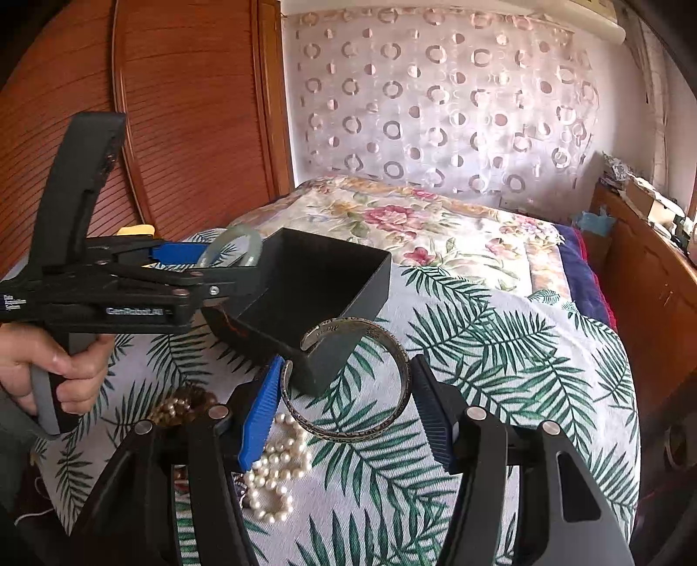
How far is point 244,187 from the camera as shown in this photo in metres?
1.123

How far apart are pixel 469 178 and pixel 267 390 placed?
2036 millimetres

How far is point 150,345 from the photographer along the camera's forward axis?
23.3 centimetres

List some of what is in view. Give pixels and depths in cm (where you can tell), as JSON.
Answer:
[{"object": "palm-leaf bedspread", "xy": [501, 370], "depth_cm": 19.4}, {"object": "engraved silver cuff bracelet", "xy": [349, 436]}, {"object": "bangle", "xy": [251, 237]}]

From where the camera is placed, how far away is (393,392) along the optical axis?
19.1 centimetres

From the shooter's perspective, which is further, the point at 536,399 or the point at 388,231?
the point at 388,231

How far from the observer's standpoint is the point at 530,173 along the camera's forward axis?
1418mm

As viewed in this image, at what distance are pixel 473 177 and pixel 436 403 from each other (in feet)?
6.619

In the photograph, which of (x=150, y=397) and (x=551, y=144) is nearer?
(x=150, y=397)

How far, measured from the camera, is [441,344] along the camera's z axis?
223 millimetres

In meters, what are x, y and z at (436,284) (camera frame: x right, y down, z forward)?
(0.098, -0.011, 0.285)

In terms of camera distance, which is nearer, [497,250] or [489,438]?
[489,438]

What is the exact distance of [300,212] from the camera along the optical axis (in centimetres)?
105.2

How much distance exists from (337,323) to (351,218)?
974mm

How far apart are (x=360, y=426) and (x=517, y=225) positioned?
1204 mm

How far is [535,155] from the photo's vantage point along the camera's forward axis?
1.326 meters

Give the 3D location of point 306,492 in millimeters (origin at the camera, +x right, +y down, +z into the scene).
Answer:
(-26, 127, 135)

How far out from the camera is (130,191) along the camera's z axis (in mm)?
628
